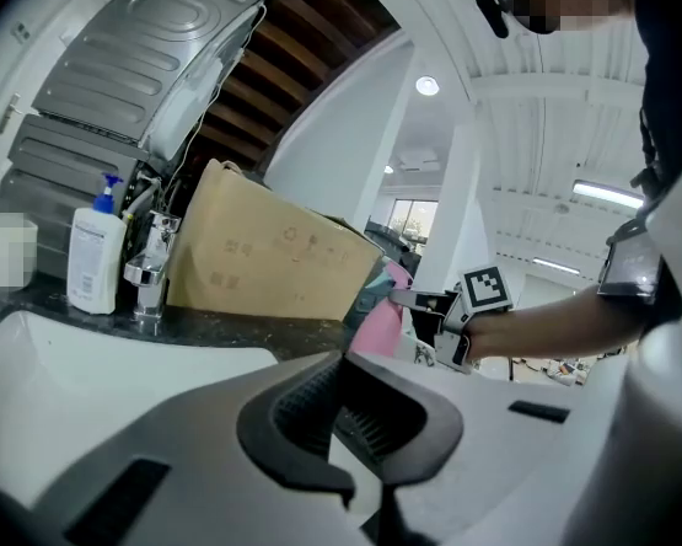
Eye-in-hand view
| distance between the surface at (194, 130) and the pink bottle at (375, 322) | 235.2cm |
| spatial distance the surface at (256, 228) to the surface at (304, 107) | 170.5cm |
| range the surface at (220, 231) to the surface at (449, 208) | 156.0cm |
